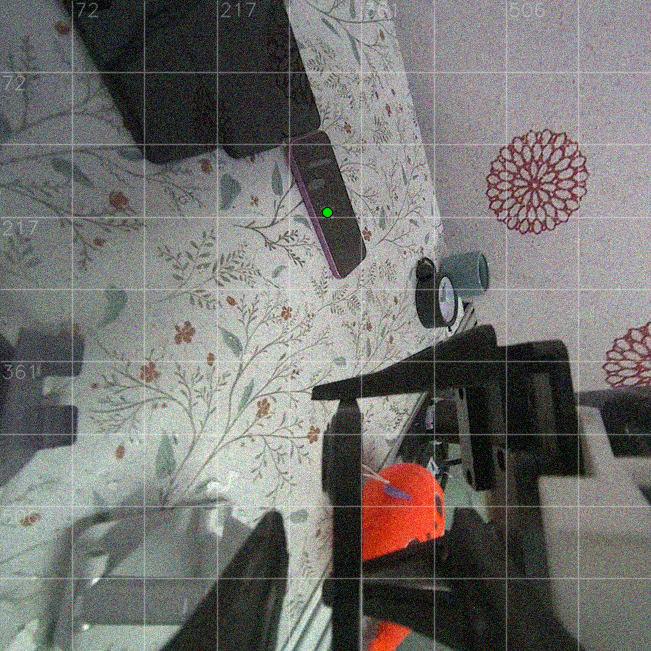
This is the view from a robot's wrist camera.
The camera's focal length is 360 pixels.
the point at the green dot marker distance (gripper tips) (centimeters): 36.0
